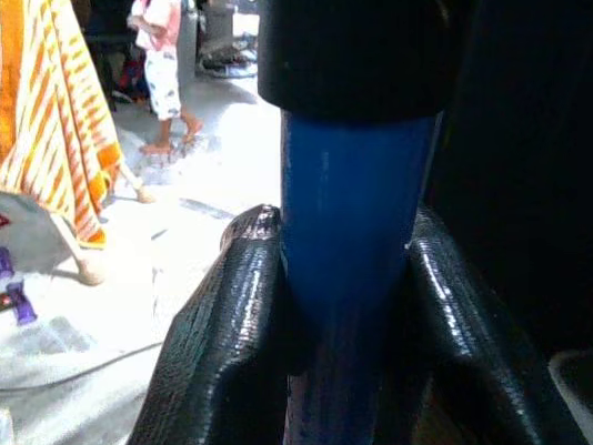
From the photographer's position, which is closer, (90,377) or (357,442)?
(357,442)

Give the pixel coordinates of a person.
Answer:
(166, 50)

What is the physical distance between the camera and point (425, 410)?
0.199 ft

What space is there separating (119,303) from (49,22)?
764 mm

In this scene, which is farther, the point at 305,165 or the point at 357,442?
the point at 357,442

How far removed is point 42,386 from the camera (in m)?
1.00

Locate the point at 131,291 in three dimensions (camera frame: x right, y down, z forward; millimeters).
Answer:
(-463, 193, 1271)

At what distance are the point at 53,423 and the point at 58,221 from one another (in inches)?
21.45

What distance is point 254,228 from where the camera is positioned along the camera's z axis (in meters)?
0.08

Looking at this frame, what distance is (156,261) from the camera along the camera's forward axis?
139.2 centimetres

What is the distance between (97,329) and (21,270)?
14.46 inches

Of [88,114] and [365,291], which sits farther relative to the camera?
[88,114]

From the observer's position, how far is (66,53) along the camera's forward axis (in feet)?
4.00

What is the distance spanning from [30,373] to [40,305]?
0.23 meters

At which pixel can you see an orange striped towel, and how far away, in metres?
[43,128], 1.197 metres

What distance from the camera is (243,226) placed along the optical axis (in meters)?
0.08

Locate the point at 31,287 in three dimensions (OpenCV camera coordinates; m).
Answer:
(-0.737, 0.182, 1.255)

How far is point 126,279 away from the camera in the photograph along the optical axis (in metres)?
1.31

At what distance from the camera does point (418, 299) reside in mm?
64
